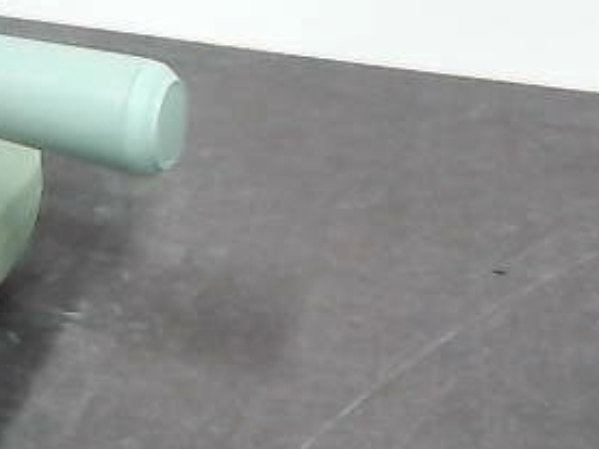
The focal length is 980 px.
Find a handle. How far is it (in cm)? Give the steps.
Location: (96, 105)
Edge pixels: (22, 141), (42, 43)
Apparent span = √((42 - 22)² + (141 - 43)²) = 100 px
Physical span ≈ 2.8 cm
Distance = focal length · physical span / apparent span = 980 · 2.8 / 100 = 27.4 cm
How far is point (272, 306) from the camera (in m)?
0.41
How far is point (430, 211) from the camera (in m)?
0.50
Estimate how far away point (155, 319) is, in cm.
39.0
